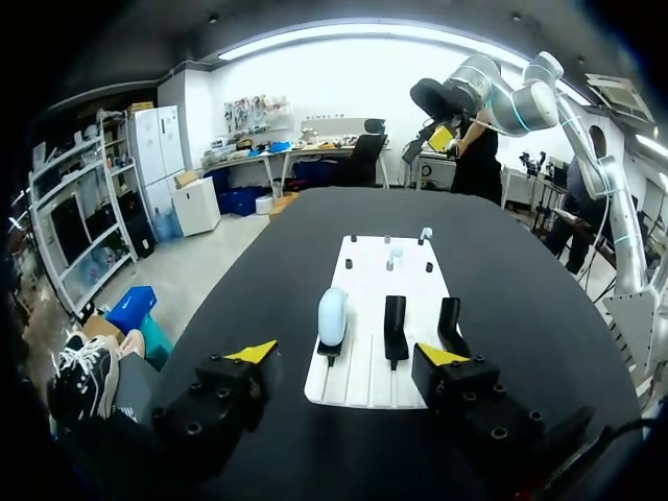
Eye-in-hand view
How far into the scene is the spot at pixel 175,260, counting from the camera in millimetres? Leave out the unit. 1799
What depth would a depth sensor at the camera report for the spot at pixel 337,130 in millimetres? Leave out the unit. 2614
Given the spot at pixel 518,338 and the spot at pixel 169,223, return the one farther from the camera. spot at pixel 169,223
